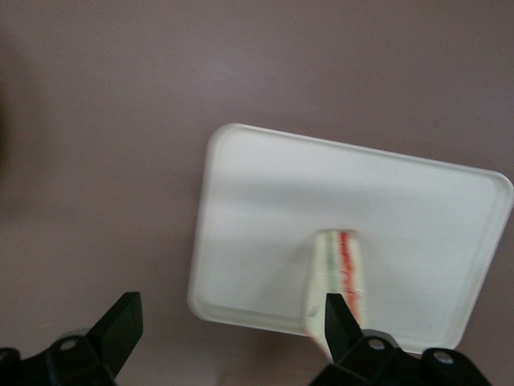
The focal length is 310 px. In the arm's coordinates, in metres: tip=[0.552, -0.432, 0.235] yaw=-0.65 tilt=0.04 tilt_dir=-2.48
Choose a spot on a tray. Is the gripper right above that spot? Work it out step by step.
Tray: at (265, 202)
Spot straight below the gripper: (250, 200)
Error right in the image ≈ 0.019 m
Error up in the image ≈ -0.002 m
Image right, in the arm's axes = (cos(yaw), sin(yaw)) = (cos(-0.65), sin(-0.65)) = (0.796, -0.605)
Image up, in the arm's axes = (-sin(yaw), cos(yaw)) = (0.605, 0.796)
Move = error right × image right + error up × image up = 0.019 × (0.796, -0.605) + (-0.002) × (0.605, 0.796) = (0.014, -0.013) m
Goal = tip + move = (0.552, -0.432) + (0.014, -0.013) = (0.566, -0.445) m
Distance to move = √(0.014² + (-0.013)²) = 0.019 m
Lined up (within 0.02 m)? 0.019 < 0.02, so yes
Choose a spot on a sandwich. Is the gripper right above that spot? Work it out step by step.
Sandwich: at (340, 265)
Spot straight below the gripper: (250, 200)
Error right in the image ≈ 0.118 m
Error up in the image ≈ -0.087 m
Image right, in the arm's axes = (cos(yaw), sin(yaw)) = (cos(-0.65), sin(-0.65)) = (0.796, -0.605)
Image up, in the arm's axes = (-sin(yaw), cos(yaw)) = (0.605, 0.796)
Move = error right × image right + error up × image up = 0.118 × (0.796, -0.605) + (-0.087) × (0.605, 0.796) = (0.041, -0.141) m
Goal = tip + move = (0.552, -0.432) + (0.041, -0.141) = (0.593, -0.573) m
Distance to move = √(0.041² + (-0.141)²) = 0.147 m
Lined up (within 0.02 m)? 0.147 ≥ 0.02, so no
